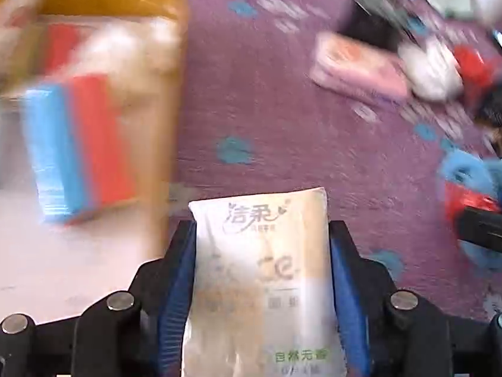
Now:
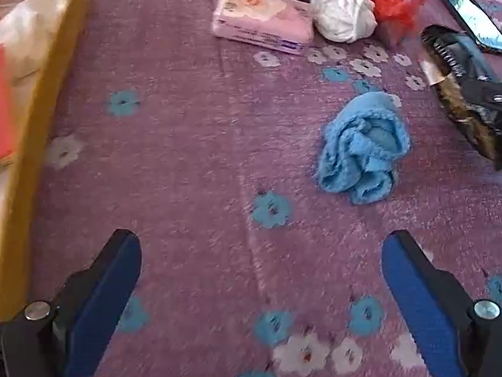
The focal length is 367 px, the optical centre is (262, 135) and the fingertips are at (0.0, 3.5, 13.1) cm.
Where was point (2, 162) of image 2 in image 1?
[113, 205]
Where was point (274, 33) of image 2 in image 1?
[374, 88]
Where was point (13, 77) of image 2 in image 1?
[118, 109]
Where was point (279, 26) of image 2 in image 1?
[379, 81]
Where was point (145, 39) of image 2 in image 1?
[243, 79]
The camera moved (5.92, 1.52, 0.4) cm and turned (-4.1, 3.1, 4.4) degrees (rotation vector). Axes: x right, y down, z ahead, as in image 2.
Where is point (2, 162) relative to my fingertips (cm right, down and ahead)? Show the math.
Same point in image 1: (113, 205)
Lens distortion: too large to triangulate
Depth by eye ≈ 16.3 cm
Right of the camera ≈ -14.2 cm
Down from the camera ≈ 1.5 cm
From the fingertips = (right, down, depth) − fingertips = (-14.2, 1.5, 16.3) − (0.0, 3.5, 13.1) = (-14.2, -2.0, 3.2) cm
If I closed now, would that point be between the fingertips? no
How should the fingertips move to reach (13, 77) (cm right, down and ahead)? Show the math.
Same point in image 1: (118, 109)
Lens distortion: too large to triangulate
Depth by eye ≈ 20.3 cm
Right of the camera ≈ -16.7 cm
Down from the camera ≈ -3.9 cm
From the fingertips = (right, down, depth) − fingertips = (-16.7, -3.9, 20.3) − (0.0, 3.5, 13.1) = (-16.7, -7.4, 7.2) cm
If I closed now, would that point be between the fingertips? no
